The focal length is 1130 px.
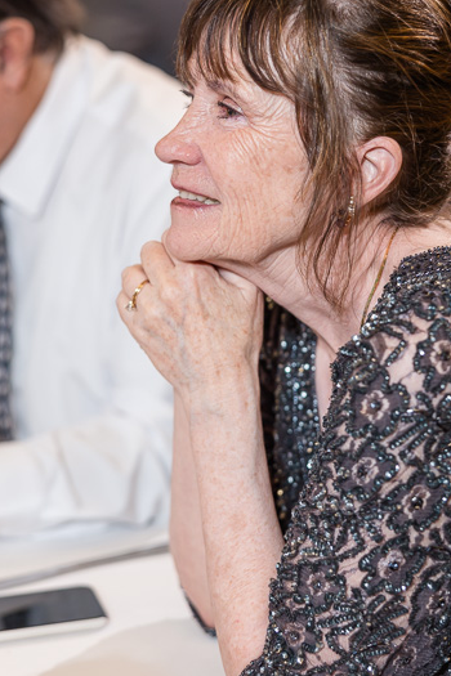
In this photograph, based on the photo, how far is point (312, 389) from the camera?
146 centimetres

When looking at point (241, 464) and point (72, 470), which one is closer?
point (241, 464)

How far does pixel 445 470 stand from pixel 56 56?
4.09ft

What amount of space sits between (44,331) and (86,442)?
0.33 metres

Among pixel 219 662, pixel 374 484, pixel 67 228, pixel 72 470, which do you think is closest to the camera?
pixel 374 484

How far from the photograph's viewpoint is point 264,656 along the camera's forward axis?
111 centimetres

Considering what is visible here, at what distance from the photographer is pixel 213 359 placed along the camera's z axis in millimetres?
1271

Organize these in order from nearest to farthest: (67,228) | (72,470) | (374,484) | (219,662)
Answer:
(374,484) → (219,662) → (72,470) → (67,228)

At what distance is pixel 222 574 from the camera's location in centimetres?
119

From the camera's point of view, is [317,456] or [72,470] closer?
[317,456]

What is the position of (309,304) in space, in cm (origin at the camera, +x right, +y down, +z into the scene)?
(10, -4, 134)

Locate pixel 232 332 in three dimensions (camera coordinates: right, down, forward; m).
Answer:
(0.01, -0.01, 1.30)

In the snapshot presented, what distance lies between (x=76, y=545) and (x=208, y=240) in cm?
55

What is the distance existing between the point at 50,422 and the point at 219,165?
3.02 ft

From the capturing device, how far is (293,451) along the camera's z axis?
57.6 inches

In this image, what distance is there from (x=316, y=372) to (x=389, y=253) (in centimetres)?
24

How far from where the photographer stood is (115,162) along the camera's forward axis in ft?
6.39

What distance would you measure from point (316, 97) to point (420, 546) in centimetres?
46

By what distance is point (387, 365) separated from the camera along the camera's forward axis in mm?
1089

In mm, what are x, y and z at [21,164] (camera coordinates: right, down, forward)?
(-357, -304, 1971)

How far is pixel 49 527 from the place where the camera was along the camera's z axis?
64.1 inches

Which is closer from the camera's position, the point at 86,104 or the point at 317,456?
the point at 317,456

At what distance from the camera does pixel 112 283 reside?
1938 mm
